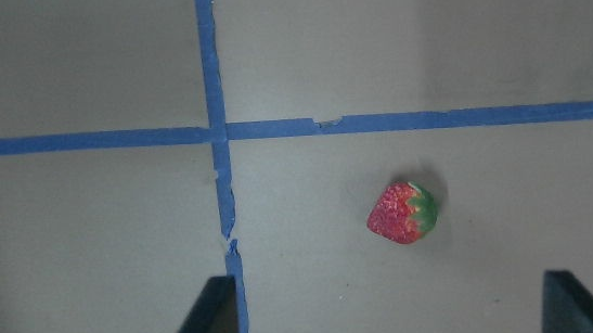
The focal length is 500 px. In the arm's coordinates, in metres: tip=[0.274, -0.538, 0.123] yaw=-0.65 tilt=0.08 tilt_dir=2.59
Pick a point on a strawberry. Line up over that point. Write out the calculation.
Strawberry: at (403, 215)
Where the gripper would land: (389, 193)
Gap right in the picture: about 0.007 m
Gap up in the picture: about -0.010 m
Picture right, in the arm's axes = (cos(yaw), sin(yaw)) = (cos(-0.65), sin(-0.65)) = (0.796, -0.605)
Picture up, in the arm's axes = (-sin(yaw), cos(yaw)) = (0.605, 0.796)
Move = gap right * picture right + gap up * picture up = 0.007 * (0.796, -0.605) + (-0.010) * (0.605, 0.796) = (0.000, -0.012) m
New position = tip + move = (0.274, -0.538) + (0.000, -0.012) = (0.274, -0.550) m
Length of the move = sqrt(0.000^2 + (-0.012)^2) = 0.012 m
Lined up to begin with (within 0.02 m)? 0.012 < 0.02, so yes
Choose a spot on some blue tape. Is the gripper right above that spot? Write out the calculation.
Blue tape: at (569, 112)
Where the gripper would land: (389, 193)
Gap right in the picture: about 0.095 m
Gap up in the picture: about 0.038 m
Picture right, in the arm's axes = (cos(yaw), sin(yaw)) = (cos(-0.65), sin(-0.65)) = (0.796, -0.605)
Picture up, in the arm's axes = (-sin(yaw), cos(yaw)) = (0.605, 0.796)
Move = gap right * picture right + gap up * picture up = 0.095 * (0.796, -0.605) + 0.038 * (0.605, 0.796) = (0.099, -0.027) m
New position = tip + move = (0.274, -0.538) + (0.099, -0.027) = (0.373, -0.565) m
Length of the move = sqrt(0.099^2 + (-0.027)^2) = 0.103 m
Lined up (within 0.02 m)? 0.103 >= 0.02, so no
